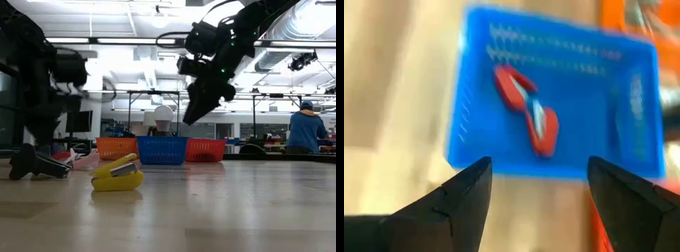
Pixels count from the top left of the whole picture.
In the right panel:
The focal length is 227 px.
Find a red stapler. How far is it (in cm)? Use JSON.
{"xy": [528, 111], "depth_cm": 19.9}
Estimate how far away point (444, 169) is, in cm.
18.7
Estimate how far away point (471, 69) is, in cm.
16.4
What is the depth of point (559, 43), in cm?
18.5
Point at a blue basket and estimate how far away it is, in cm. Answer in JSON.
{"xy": [629, 91], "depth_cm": 19.7}
